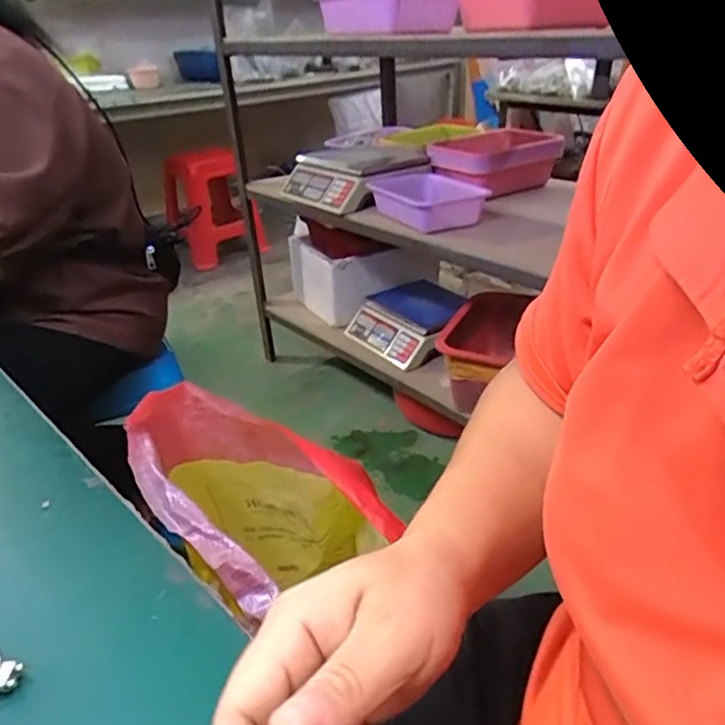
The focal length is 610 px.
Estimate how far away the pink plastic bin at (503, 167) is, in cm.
153.7
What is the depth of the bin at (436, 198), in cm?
137.5
